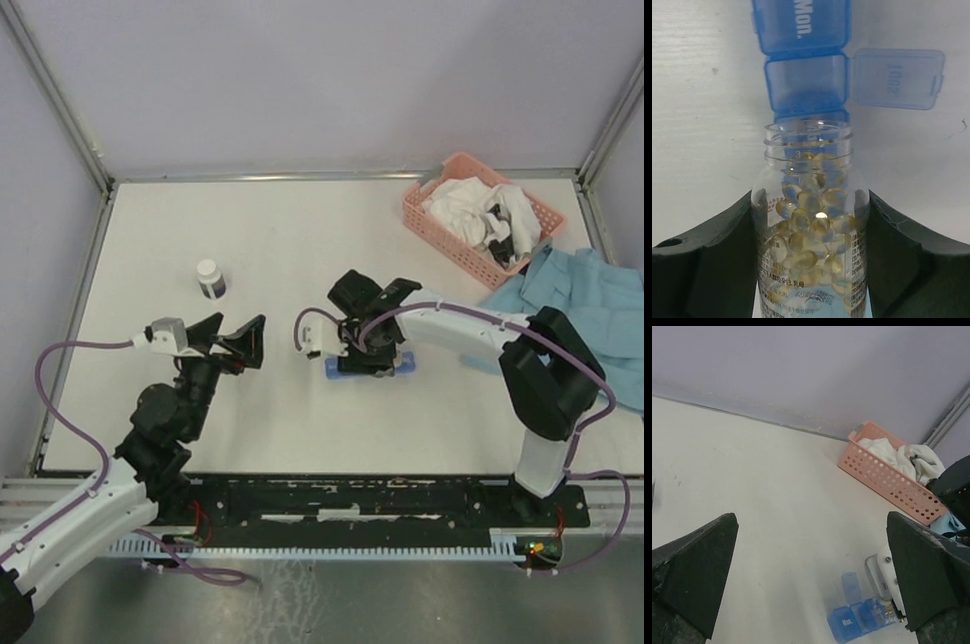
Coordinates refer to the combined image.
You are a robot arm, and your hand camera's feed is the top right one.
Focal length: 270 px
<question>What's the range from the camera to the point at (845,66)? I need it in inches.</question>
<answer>roughly 4.8 inches</answer>
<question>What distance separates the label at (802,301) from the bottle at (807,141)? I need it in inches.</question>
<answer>roughly 2.3 inches</answer>
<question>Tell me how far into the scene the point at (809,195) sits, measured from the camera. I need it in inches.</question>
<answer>roughly 3.9 inches</answer>
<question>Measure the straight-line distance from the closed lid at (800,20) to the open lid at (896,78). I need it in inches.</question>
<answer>roughly 1.9 inches</answer>
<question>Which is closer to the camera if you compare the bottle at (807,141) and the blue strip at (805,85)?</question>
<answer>the bottle</answer>
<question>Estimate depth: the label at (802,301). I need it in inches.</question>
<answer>roughly 3.9 inches</answer>
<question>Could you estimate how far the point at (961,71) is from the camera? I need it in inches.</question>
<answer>roughly 6.0 inches</answer>
